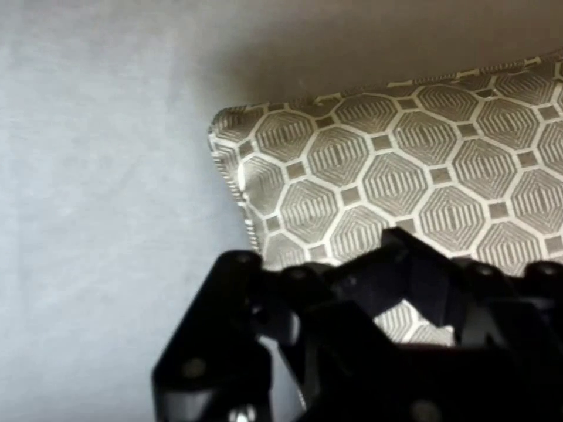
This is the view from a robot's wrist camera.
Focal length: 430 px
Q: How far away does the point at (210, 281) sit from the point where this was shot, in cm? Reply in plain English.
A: Judging by eye, the point at (210, 281) is 12.0 centimetres from the camera.
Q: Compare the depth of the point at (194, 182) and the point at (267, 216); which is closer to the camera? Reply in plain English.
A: Checking the point at (194, 182) against the point at (267, 216), the one with less depth is the point at (267, 216).
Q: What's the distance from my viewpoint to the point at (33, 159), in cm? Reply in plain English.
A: From the viewpoint of this photo, the point at (33, 159) is 40.5 centimetres away.
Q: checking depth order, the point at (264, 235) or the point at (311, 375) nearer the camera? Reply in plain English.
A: In the depth comparison of the point at (264, 235) and the point at (311, 375), the closer one is the point at (311, 375).
